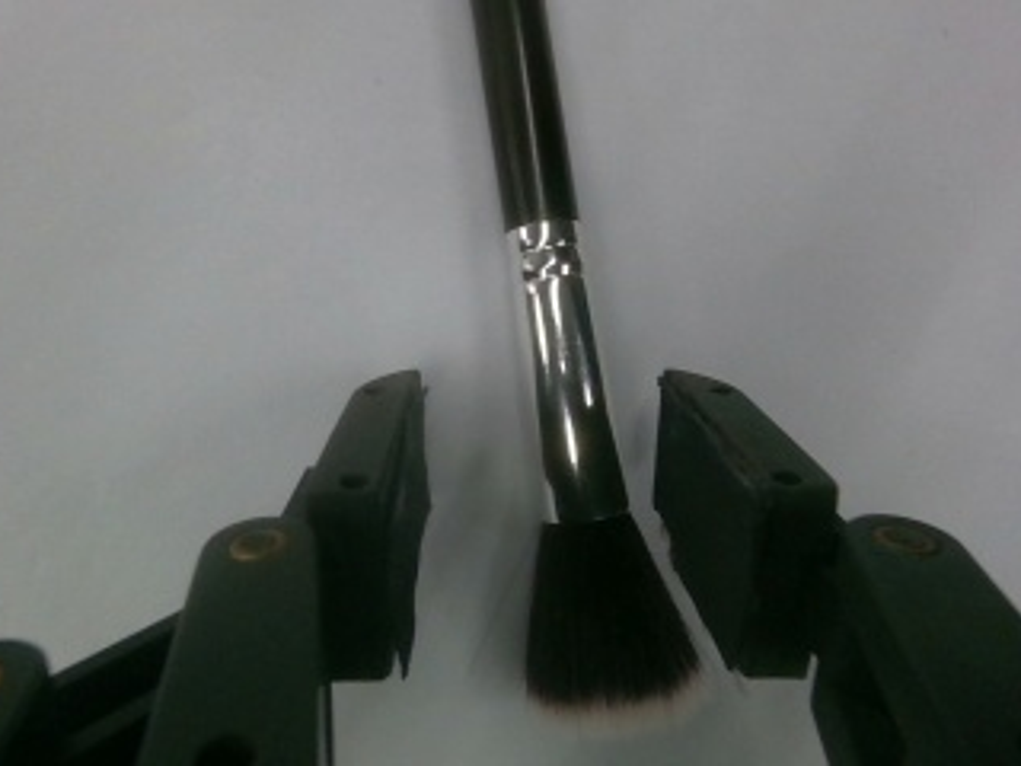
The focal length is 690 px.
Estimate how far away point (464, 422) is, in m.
0.117
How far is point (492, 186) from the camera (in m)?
0.118
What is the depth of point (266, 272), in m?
0.114
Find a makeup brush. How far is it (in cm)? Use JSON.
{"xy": [614, 662], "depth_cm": 8.6}
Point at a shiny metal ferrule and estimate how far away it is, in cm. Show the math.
Location: (582, 464)
Edge pixels: (536, 222), (592, 520)
Apparent size = √((592 − 536)² + (520 − 222)²) = 303 px
Actual size ≈ 4.2 cm
Distance from the camera = focal length × actual size / apparent size = 690 × 4.2 / 303 = 9.6 cm
